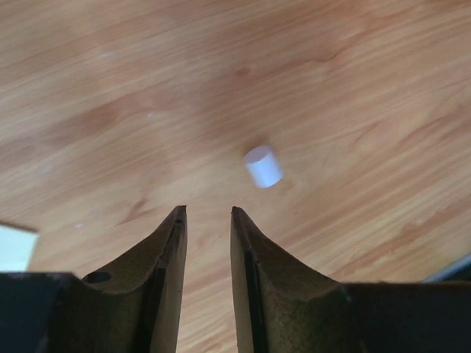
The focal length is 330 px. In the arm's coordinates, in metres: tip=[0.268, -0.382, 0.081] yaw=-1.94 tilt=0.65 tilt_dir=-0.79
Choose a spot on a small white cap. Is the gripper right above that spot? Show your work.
Small white cap: pixel (262, 164)
Going straight down, the gripper lands at: (176, 169)
Offset right in the image ≈ 0.052 m
Offset up in the image ≈ 0.004 m
Image right, in the arm's axes = (cos(yaw), sin(yaw)) = (cos(-1.94), sin(-1.94)) = (-0.361, -0.933)
Image up, in the arm's axes = (-sin(yaw), cos(yaw)) = (0.933, -0.361)
Move = offset right * image right + offset up * image up = 0.052 * (-0.361, -0.933) + 0.004 * (0.933, -0.361) = (-0.015, -0.050) m
Goal = tip + move = (0.268, -0.382) + (-0.015, -0.050) = (0.253, -0.432) m
Length of the move = sqrt((-0.015)^2 + (-0.050)^2) = 0.052 m
Lined up (within 0.02 m)? 0.052 >= 0.02, so no
